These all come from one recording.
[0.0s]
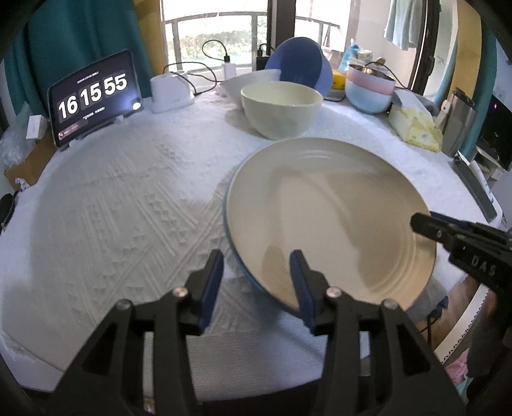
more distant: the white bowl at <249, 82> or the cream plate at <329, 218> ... white bowl
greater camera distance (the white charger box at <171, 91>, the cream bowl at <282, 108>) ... white charger box
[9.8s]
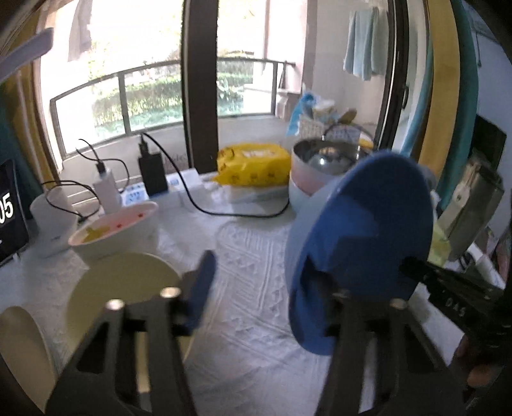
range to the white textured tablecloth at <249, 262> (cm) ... 22.4
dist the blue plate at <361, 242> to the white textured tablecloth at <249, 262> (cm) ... 12.7
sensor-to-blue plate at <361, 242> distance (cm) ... 17.3
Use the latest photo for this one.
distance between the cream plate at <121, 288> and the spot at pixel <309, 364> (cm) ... 18.4
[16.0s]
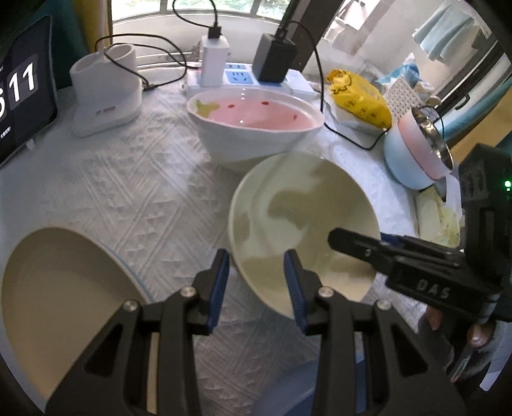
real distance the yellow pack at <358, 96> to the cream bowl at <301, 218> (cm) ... 21.9
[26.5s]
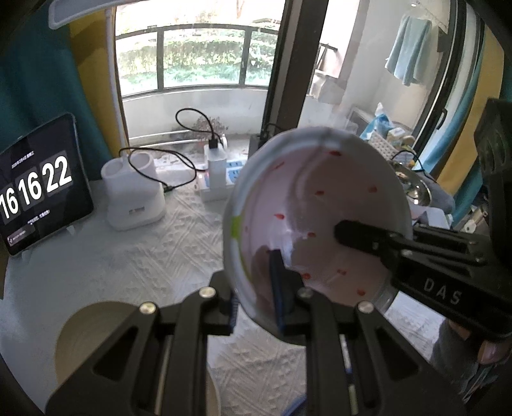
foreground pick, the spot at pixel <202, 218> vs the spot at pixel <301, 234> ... spot at pixel <301, 234>
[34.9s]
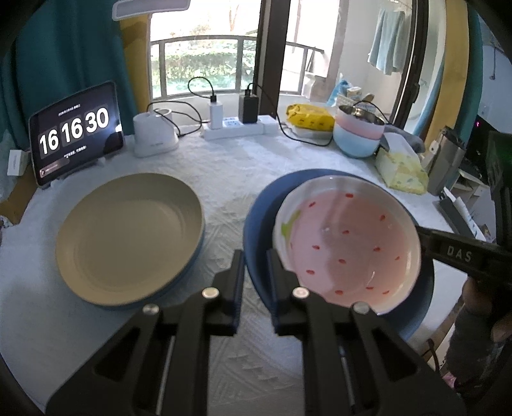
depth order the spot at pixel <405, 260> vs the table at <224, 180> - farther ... table at <224, 180>
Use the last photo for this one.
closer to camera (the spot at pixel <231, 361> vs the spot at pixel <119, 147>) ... spot at pixel <231, 361>
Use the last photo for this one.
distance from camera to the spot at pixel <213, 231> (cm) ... 24.1
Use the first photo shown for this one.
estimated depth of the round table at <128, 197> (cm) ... 20.3
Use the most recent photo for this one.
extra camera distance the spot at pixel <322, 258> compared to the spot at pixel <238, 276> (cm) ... 7.6
